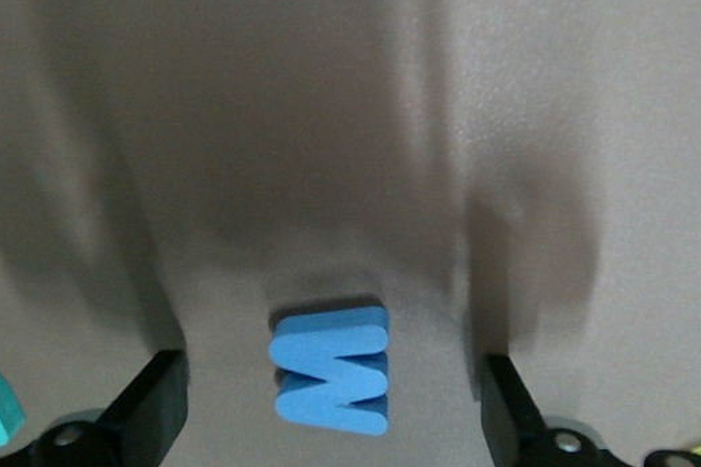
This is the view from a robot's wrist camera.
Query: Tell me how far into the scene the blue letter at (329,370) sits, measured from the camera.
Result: 0.140 m
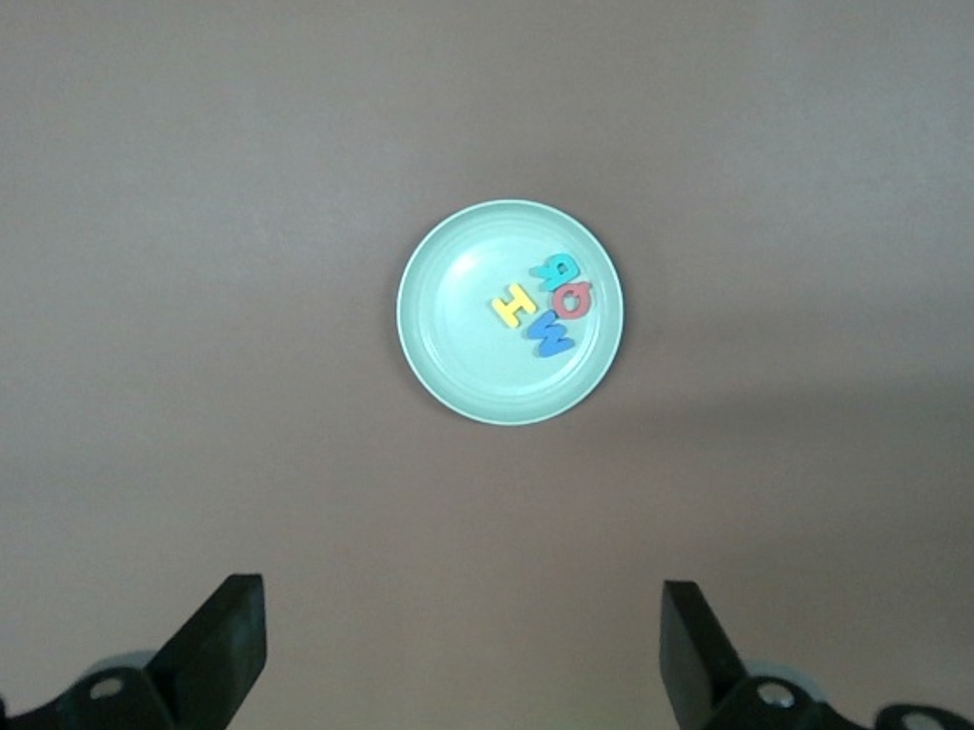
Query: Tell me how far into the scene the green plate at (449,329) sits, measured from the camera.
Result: 0.618 m
